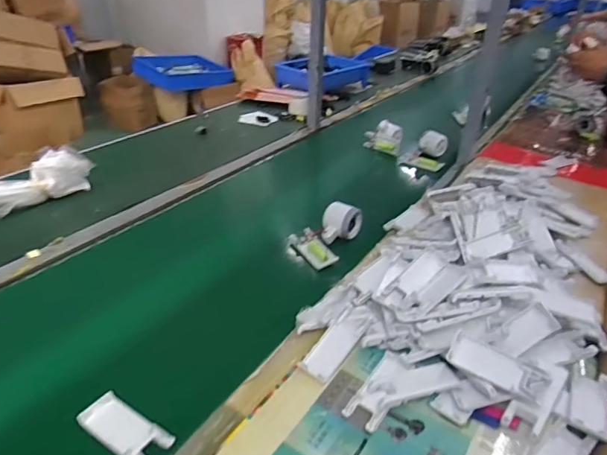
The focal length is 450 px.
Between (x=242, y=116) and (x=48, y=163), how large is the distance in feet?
1.97

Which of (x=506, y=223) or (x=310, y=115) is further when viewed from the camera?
(x=310, y=115)

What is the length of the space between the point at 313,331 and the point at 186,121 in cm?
84.0

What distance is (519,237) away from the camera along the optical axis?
2.177 feet

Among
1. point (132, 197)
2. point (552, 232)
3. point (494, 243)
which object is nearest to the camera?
point (494, 243)

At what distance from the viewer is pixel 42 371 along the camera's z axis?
0.68 meters

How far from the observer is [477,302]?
551mm

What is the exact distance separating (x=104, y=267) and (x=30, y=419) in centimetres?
24.0

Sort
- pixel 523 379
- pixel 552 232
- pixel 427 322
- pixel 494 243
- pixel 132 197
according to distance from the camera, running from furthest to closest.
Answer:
pixel 132 197
pixel 552 232
pixel 494 243
pixel 427 322
pixel 523 379

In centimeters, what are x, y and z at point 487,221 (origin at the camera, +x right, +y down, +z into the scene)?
(29.4, -0.9, 70.0)

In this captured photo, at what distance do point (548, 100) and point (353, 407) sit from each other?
61.04 inches

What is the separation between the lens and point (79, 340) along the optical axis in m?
0.72

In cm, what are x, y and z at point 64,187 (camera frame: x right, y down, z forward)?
(-45.5, -7.6, 88.6)

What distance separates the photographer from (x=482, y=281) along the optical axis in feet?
1.92

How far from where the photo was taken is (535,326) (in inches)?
21.08

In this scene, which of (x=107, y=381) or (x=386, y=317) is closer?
(x=386, y=317)

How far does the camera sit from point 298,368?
0.53 m

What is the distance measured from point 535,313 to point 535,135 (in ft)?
3.00

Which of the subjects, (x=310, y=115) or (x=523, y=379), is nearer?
(x=523, y=379)

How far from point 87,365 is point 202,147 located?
67.5cm

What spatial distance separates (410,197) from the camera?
1.16 metres

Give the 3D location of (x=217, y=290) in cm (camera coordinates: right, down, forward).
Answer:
(-14.9, 11.2, 79.4)

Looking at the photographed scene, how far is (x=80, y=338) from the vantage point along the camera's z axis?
721mm
